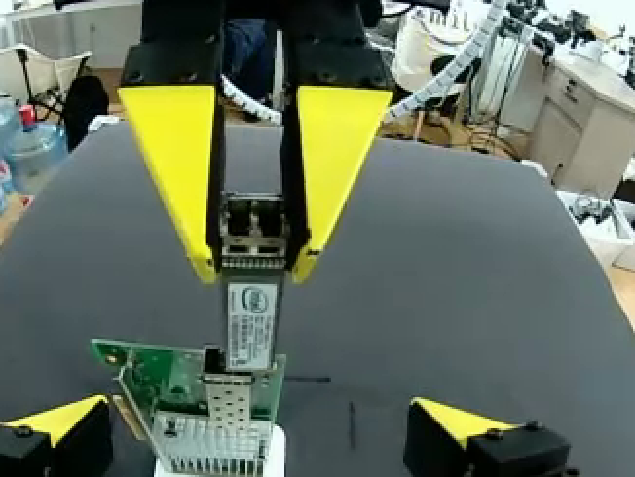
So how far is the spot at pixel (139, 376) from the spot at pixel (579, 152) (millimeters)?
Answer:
1967 mm
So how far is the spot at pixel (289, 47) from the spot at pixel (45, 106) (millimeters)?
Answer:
2156 mm
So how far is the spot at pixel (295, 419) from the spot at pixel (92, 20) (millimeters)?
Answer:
3217 mm
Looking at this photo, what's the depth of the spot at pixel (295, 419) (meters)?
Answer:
0.258 m
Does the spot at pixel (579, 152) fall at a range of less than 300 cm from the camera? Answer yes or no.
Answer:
Yes
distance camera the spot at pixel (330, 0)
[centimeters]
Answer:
12.5 cm
